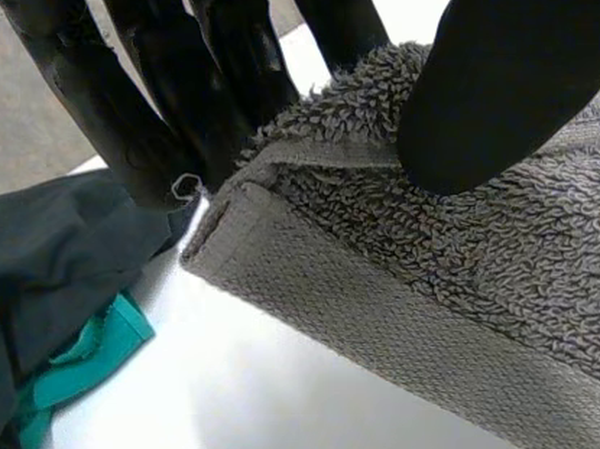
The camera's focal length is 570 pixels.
Depth of pixel (162,312) from the viewer? Answer in a sentence.
=> The camera depth at pixel (162,312) is 337 millimetres.
How far does pixel (249,376) lie from the point of view of this shot? Answer in a sentence.
=> Pixel (249,376) appears at a camera distance of 270 millimetres.
Pixel (70,264) is how far from the camera? Answer in a sentence.
=> Judging by eye, pixel (70,264) is 307 millimetres from the camera.
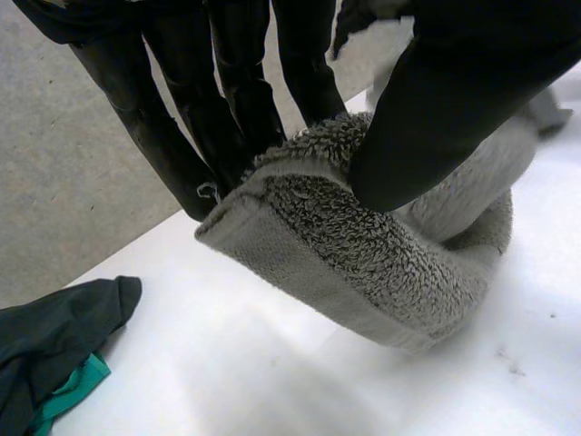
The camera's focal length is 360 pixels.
Depth of pixel (26,240) from the viewer? Answer in a sentence.
=> The camera depth at pixel (26,240) is 640 millimetres.
How far does pixel (362,416) lie from the point of view of this shot? Answer in a sentence.
=> Pixel (362,416) appears at a camera distance of 251 millimetres.
Pixel (40,307) is how far from the camera? Answer in a sentence.
=> Judging by eye, pixel (40,307) is 485 millimetres from the camera.
